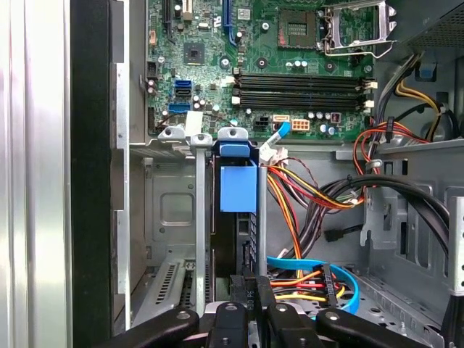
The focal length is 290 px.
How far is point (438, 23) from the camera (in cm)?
24.7
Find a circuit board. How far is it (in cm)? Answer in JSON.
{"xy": [197, 48], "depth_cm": 30.2}
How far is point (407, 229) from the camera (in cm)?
28.6
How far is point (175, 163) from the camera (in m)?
0.316
